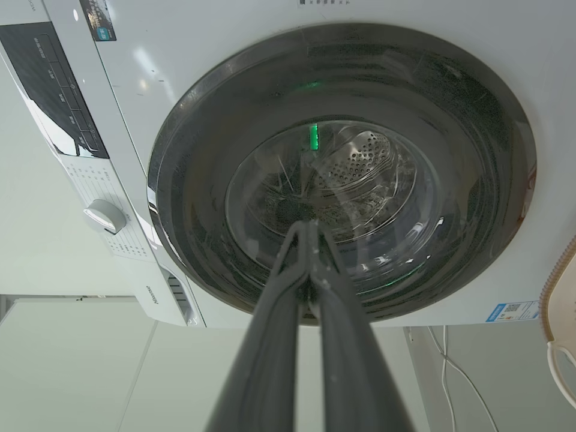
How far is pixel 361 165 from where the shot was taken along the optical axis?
0.408m

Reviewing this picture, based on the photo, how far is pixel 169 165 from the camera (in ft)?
1.107

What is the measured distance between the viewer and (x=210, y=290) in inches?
19.33

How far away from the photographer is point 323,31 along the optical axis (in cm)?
25.4

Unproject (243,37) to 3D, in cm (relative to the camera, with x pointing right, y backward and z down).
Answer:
(-4.3, -28.4, -17.3)

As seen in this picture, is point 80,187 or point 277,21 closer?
point 277,21

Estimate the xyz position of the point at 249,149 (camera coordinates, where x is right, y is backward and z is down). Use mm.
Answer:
(-44, -338, -76)

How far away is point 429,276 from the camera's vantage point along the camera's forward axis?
1.519 ft

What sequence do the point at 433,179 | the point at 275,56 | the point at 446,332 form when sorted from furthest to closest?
the point at 446,332 > the point at 433,179 > the point at 275,56

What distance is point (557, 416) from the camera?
0.567 meters

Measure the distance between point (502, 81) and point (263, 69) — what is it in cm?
24.0

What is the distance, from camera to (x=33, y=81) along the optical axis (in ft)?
1.102

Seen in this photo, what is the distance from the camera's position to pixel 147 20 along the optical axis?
282mm

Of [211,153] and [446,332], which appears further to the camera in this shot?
[446,332]

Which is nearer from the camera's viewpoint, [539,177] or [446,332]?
[539,177]

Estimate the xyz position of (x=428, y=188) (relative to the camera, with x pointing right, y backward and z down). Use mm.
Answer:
(189, -387, -37)

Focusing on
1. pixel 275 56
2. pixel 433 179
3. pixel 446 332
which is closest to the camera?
pixel 275 56

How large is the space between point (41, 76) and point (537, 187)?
0.635 m

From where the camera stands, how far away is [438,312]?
0.560 meters

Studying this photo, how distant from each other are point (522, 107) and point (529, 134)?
0.131 feet

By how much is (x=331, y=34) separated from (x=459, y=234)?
1.038 ft

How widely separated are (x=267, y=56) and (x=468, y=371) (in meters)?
1.111

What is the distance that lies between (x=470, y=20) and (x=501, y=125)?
0.354 feet
